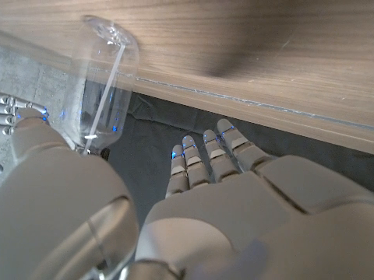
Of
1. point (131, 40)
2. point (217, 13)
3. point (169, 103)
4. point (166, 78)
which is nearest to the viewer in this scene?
point (217, 13)

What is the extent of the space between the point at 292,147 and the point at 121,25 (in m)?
0.505

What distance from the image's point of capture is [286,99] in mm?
239

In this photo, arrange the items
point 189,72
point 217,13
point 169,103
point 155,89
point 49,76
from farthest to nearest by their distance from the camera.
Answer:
point 49,76 > point 169,103 > point 155,89 > point 189,72 > point 217,13

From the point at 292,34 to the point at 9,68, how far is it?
98.6cm

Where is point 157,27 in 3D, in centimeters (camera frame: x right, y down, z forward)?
(-2.6, -8.9, 15.0)

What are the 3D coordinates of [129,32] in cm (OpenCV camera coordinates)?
(-5.8, -9.9, 17.4)

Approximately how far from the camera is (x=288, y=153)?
19.97 inches

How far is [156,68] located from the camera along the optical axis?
10.81 inches

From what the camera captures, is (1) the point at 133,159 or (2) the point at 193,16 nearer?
(2) the point at 193,16

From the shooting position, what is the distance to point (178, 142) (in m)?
0.654

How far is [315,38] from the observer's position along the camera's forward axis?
0.368 ft

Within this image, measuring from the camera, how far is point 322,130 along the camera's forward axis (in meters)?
0.368

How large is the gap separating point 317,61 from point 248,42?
0.166 ft

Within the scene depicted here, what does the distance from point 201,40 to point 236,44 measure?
0.029 metres

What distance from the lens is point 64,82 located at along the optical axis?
861mm

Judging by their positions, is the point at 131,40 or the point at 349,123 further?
the point at 349,123

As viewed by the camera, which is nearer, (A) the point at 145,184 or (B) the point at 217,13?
(B) the point at 217,13

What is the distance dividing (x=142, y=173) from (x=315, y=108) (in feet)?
2.057

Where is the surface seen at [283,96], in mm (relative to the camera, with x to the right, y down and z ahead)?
(120, -51, 230)

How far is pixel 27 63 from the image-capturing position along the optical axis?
70.9cm

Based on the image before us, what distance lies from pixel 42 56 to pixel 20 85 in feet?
0.989

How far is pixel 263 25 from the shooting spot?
0.113m
